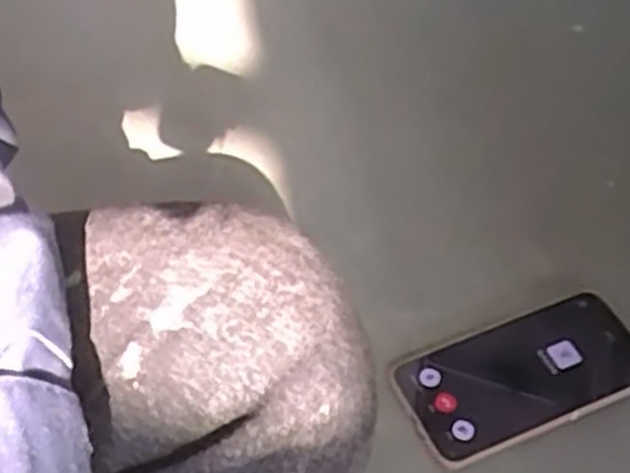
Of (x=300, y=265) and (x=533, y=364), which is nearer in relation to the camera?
(x=300, y=265)

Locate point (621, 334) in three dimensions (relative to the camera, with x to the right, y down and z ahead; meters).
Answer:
(0.197, 0.063, 0.539)

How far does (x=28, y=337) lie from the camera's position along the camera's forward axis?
0.731ft

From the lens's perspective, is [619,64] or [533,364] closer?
[533,364]

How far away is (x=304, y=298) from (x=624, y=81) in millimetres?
861

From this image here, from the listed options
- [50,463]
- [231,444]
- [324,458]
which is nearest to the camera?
[50,463]

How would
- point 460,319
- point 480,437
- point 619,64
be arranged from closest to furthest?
point 480,437
point 460,319
point 619,64

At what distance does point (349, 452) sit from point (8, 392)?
127mm

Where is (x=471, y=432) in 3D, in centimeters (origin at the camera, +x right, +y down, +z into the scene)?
(9.4, 11.8, 50.3)

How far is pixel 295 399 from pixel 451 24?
840 mm

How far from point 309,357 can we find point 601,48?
0.88 metres

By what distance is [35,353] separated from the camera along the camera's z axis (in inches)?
8.73

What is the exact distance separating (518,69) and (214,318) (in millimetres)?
984

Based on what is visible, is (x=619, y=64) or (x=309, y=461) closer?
(x=309, y=461)

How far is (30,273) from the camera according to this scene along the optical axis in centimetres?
23.9

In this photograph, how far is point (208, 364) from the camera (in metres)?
0.27

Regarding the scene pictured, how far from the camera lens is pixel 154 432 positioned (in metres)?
0.26

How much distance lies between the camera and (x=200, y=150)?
689mm

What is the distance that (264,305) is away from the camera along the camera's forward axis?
0.27 meters

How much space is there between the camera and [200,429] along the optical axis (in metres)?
0.27

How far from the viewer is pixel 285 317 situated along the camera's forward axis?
275 millimetres

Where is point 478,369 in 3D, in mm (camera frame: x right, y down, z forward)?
(103, 84, 529)

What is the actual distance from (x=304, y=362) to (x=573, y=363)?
1.021 ft
